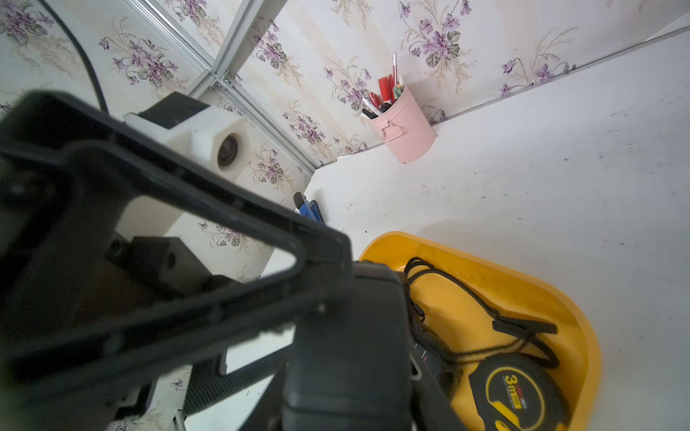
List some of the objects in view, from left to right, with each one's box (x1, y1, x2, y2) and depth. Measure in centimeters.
- yellow plastic tray: [360, 232, 601, 431], 27.2 cm
- pink pen holder: [369, 85, 436, 163], 45.0 cm
- red marker: [378, 77, 393, 105], 46.2 cm
- black cord: [404, 257, 560, 368], 22.4 cm
- black tape measure: [469, 353, 569, 431], 18.8 cm

